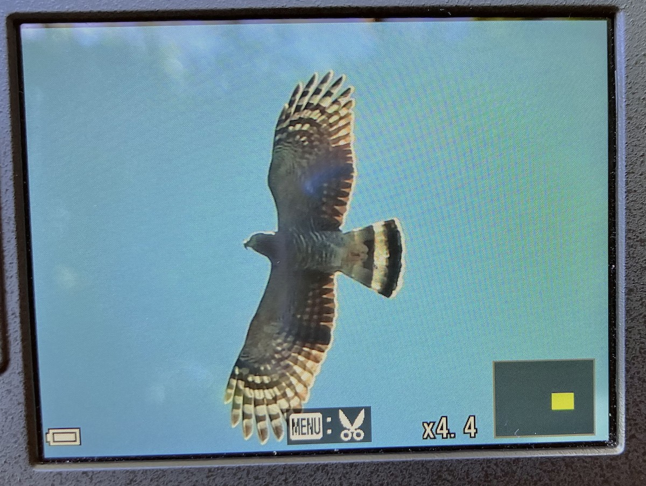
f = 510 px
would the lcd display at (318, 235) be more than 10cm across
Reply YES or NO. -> NO
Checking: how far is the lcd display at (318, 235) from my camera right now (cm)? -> 5.4cm
